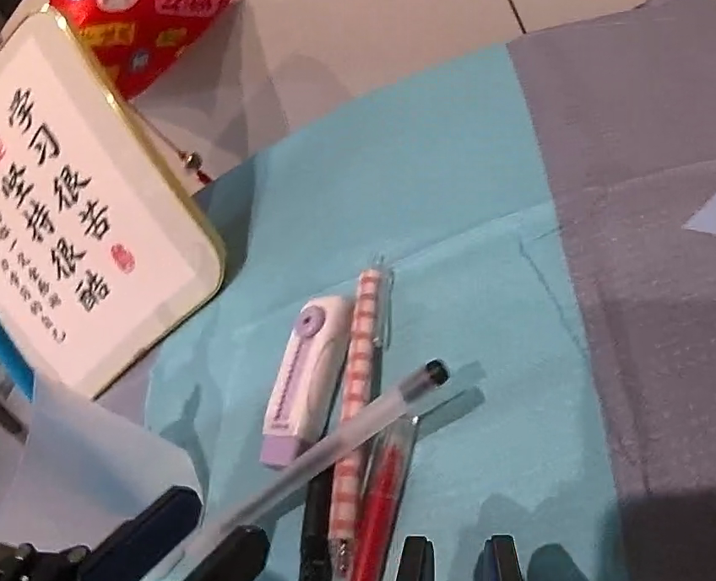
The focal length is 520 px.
Query: Need depth of pixel (214, 8) from the camera.
Result: about 465 mm
Query: How far off is pixel (474, 26) from pixel (214, 8)?
Result: about 259 mm
Query: What's the camera depth reading for pixel (44, 356)?
Result: about 340 mm
Query: Tell me how far into the scene pixel (439, 31) sits, measured from the camera.
Result: about 487 mm
Query: Give the depth of pixel (646, 493) relative to the camera.
Result: about 121 mm
Query: How far away from the viewer does pixel (474, 26) sit?
Result: about 476 mm
